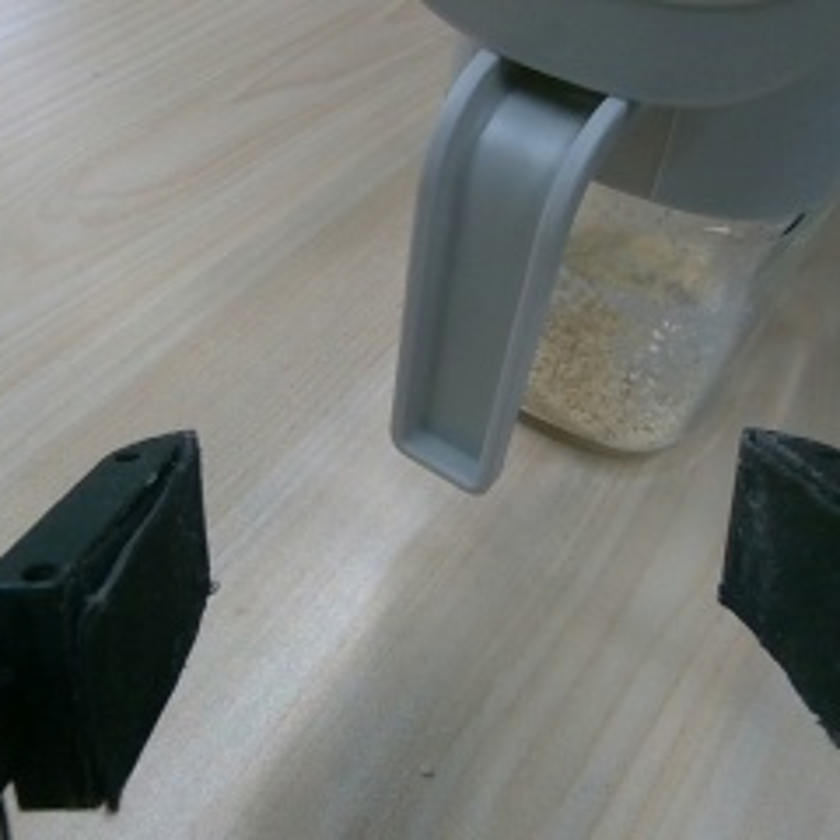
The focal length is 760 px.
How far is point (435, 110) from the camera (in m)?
0.269
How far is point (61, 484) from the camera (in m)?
0.165
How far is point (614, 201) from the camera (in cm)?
13.0
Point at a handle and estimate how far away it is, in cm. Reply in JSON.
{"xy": [526, 131], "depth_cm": 10.3}
